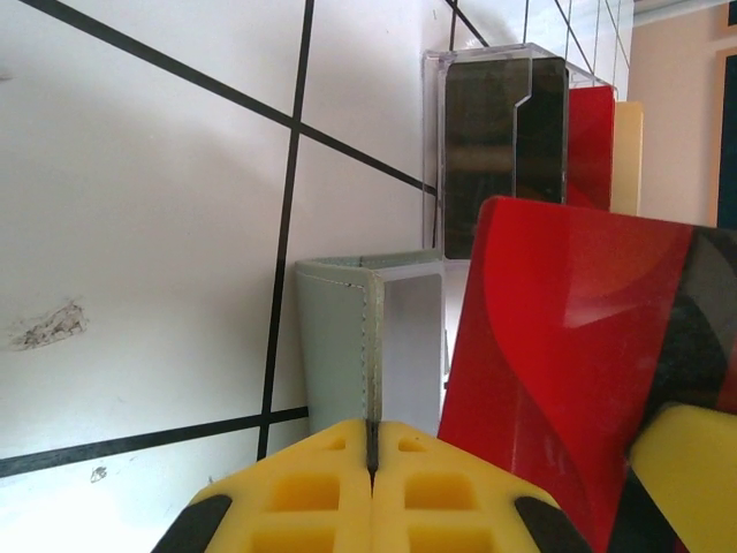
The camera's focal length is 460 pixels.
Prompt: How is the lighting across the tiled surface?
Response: Bright, with soft shadows

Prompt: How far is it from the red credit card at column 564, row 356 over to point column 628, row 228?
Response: 2.6 centimeters

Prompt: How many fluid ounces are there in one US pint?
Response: One US pint contains 16 US fluid ounces.

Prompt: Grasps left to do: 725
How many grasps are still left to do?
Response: 725 grasps

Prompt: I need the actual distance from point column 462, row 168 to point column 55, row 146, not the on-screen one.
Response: 16.5 centimeters

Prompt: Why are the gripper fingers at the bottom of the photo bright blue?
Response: They aren't blue; the gripper fingers are yellow with black parts.

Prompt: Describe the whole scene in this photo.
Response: Yellow gripper fingers reach in from the bottom, meeting at a grey-green stitched object on a white tiled surface with dark grout lines. A large glossy red and black item fills much of the right side. Behind it are a clear plastic holder with dark contents, and red and tan pieces.

